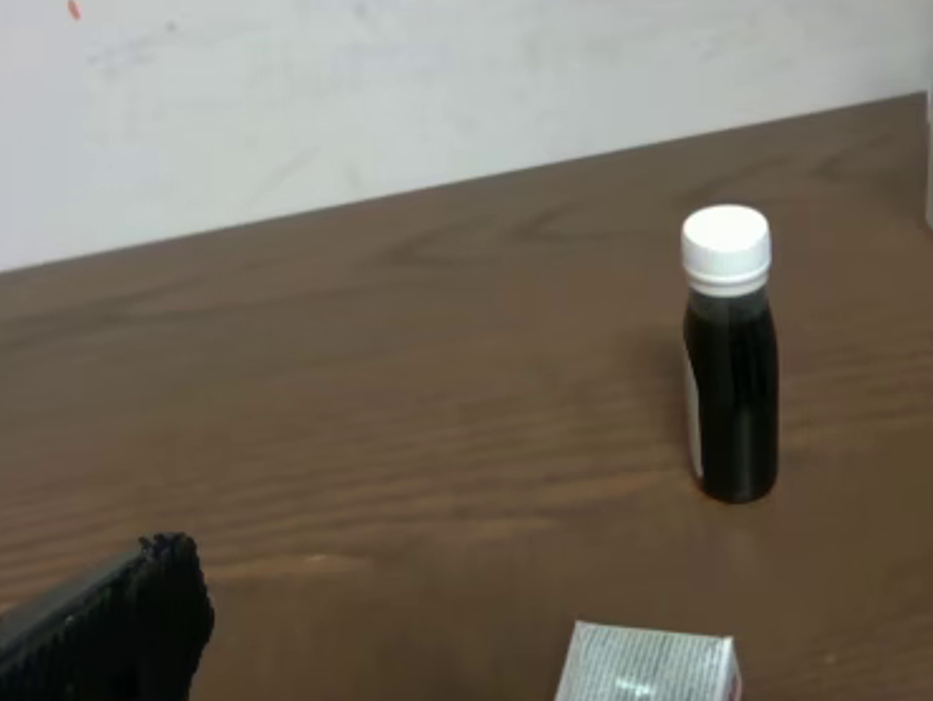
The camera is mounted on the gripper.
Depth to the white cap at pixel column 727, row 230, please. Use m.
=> Approx. 0.277 m.
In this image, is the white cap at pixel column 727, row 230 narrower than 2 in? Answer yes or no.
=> Yes.
